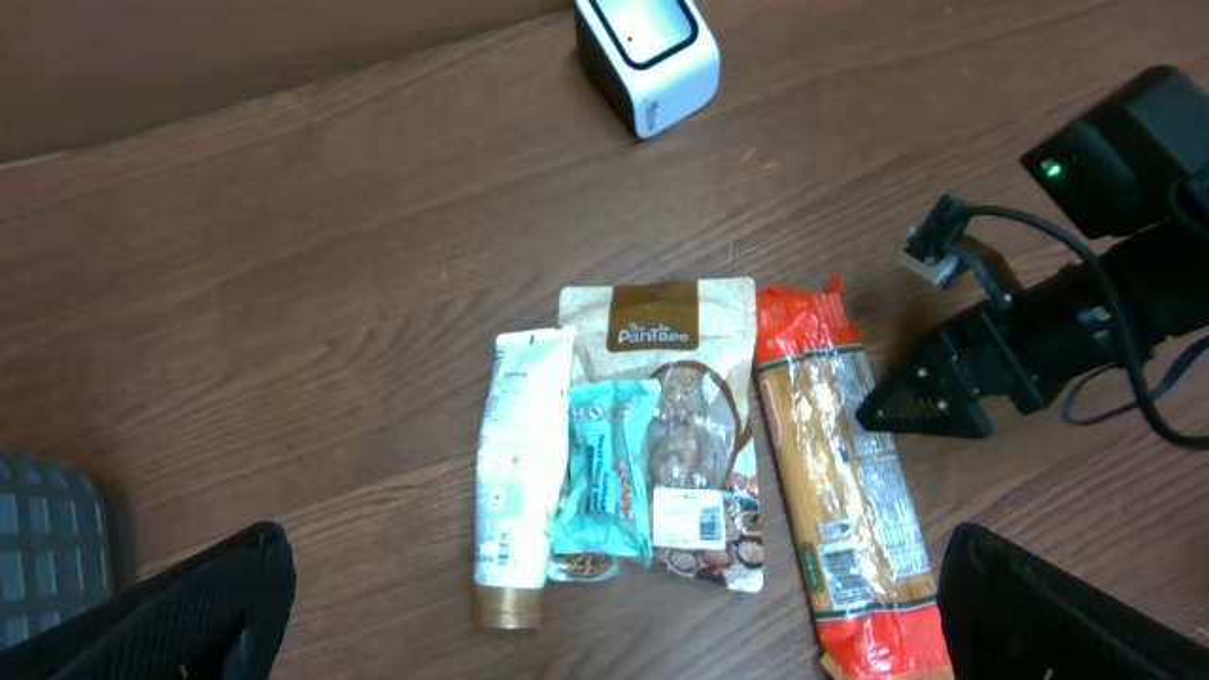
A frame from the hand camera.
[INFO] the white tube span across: 62 millimetres
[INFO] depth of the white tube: 448 millimetres
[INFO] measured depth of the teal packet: 424 millimetres
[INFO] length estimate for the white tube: 214 millimetres
